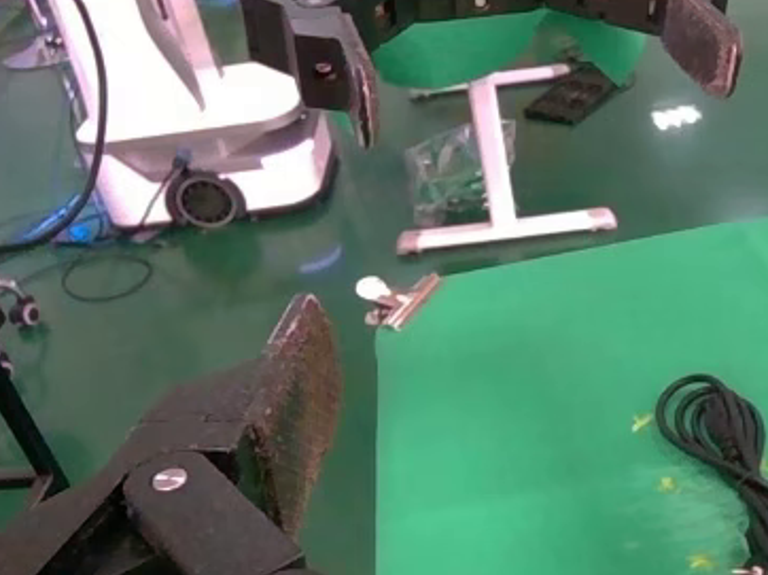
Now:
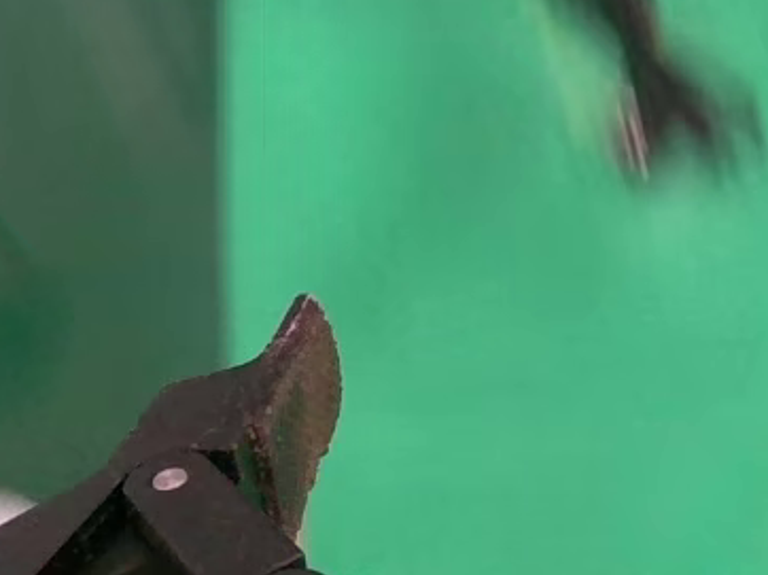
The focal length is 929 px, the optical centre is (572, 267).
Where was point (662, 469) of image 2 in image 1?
out of view
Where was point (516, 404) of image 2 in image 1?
out of view
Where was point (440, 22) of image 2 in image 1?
[577, 470]
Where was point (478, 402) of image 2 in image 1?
out of view
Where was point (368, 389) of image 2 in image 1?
out of view
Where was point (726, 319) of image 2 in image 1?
out of view
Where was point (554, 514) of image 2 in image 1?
out of view
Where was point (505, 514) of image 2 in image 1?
out of view
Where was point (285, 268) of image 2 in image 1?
out of view
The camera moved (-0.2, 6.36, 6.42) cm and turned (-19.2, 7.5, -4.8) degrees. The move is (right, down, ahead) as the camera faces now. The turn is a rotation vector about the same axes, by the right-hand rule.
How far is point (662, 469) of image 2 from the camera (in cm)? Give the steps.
Match in image 1: out of view, so can't triangulate
Depth by eye: about 38.0 cm
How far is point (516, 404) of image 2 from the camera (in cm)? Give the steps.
Match in image 1: out of view, so can't triangulate
Depth by eye: about 39.1 cm
